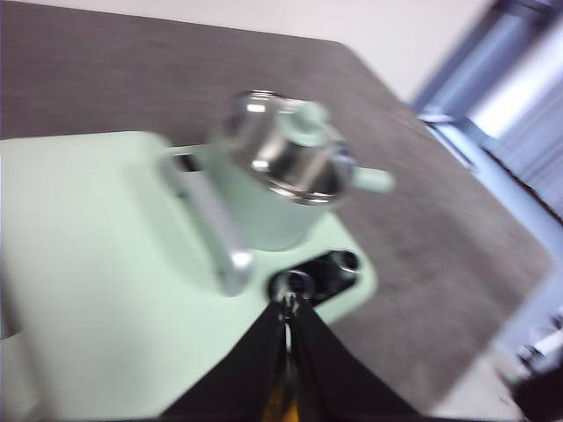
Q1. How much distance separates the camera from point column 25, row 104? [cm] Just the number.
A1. 47.9

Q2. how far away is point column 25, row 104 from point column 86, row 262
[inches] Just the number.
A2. 11.8

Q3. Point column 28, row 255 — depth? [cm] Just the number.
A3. 28.0

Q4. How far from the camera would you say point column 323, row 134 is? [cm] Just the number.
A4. 43.2

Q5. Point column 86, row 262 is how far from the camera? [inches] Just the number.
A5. 11.6

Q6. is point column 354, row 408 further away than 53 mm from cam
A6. yes

